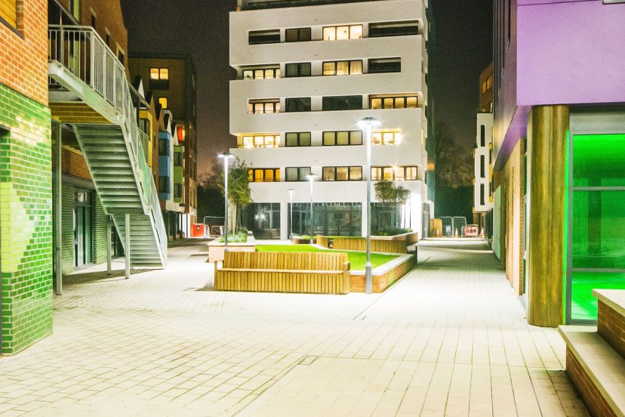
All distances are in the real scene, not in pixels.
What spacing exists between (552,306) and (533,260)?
857mm

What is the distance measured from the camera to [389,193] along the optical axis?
145 ft

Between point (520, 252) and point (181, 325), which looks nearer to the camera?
point (181, 325)

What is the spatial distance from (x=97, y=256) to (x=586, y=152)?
1873cm

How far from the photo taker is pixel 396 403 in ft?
19.9

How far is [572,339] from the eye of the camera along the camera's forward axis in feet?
22.3

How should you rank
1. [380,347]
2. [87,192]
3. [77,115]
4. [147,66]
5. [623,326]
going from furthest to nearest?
[147,66]
[87,192]
[77,115]
[380,347]
[623,326]

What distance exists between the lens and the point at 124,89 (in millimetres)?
15636

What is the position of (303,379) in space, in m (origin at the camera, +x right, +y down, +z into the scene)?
(-0.11, 2.03, 6.94)

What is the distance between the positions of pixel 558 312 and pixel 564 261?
90 centimetres

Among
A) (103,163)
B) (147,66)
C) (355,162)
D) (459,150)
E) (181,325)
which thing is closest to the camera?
(181,325)

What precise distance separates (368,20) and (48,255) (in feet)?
145

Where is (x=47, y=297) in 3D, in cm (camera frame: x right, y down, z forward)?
(-423, 141, 917)

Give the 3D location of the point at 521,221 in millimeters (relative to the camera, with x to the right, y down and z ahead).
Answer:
(5114, 314, 14157)

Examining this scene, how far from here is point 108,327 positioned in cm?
1023

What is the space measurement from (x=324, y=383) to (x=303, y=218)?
145 feet

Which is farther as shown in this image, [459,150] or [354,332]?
[459,150]

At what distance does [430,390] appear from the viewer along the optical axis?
6.51 meters

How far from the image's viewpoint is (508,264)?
18.2 metres

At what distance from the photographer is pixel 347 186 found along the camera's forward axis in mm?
49011

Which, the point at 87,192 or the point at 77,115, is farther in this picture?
the point at 87,192

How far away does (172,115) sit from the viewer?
2333 inches

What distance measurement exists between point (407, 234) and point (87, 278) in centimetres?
1899
